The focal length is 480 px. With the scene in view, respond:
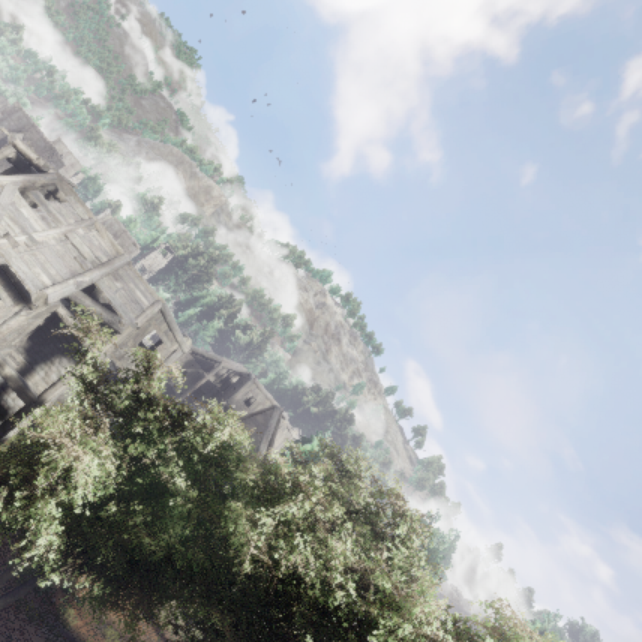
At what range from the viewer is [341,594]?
337 inches

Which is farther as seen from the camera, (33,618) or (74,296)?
(74,296)

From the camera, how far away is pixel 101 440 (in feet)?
31.3

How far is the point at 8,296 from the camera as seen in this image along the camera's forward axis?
569 inches

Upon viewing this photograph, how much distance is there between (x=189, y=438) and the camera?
9769mm

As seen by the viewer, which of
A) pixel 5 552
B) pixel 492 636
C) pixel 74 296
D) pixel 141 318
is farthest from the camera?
pixel 141 318

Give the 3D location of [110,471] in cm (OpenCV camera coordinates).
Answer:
(-450, 312, 1009)

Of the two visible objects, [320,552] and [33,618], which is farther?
[33,618]

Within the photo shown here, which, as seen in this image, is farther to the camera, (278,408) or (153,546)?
(278,408)

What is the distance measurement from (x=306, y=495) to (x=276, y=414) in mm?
19796

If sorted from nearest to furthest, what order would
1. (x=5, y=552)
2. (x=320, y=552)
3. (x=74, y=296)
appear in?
1. (x=320, y=552)
2. (x=5, y=552)
3. (x=74, y=296)

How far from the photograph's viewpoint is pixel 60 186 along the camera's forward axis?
1899 cm

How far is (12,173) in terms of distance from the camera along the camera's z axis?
20.4 metres

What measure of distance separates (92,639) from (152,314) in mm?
10898

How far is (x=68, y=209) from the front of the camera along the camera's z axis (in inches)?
726

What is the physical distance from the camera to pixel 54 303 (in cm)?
1596

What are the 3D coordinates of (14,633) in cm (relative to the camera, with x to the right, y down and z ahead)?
(-799, 798, 1254)

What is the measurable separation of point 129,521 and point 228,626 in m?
2.51

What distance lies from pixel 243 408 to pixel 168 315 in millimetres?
20244

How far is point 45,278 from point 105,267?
9.66ft

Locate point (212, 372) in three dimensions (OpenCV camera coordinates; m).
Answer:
(-9.52, 4.19, 40.83)

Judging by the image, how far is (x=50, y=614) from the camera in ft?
47.9

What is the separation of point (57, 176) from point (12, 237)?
5990mm
